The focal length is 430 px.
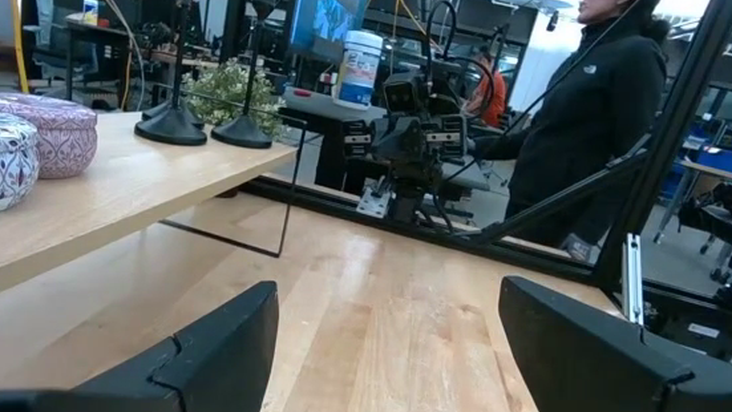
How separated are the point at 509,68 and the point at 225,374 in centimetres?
441.8

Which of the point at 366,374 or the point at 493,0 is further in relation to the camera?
the point at 493,0

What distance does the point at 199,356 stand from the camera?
0.065 metres

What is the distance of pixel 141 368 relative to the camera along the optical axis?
6.1 centimetres

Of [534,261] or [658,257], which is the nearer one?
[534,261]

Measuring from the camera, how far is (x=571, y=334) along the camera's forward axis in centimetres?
7.9

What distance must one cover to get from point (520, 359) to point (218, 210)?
0.626 metres

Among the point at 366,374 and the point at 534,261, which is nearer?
the point at 366,374

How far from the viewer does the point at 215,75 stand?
66.3 centimetres

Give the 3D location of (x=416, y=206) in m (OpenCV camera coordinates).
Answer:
(0.089, 0.002, 0.775)

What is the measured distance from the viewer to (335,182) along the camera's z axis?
1133 mm

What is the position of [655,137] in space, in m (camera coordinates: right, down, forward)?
(0.449, -0.106, 0.686)

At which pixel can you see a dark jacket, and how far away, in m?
[589,96], 0.999 m

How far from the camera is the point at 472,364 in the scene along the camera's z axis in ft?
1.426

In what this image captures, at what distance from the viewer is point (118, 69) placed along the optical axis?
15.485ft

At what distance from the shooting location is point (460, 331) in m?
0.493

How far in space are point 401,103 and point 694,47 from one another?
0.444 m

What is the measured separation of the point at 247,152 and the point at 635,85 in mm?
882
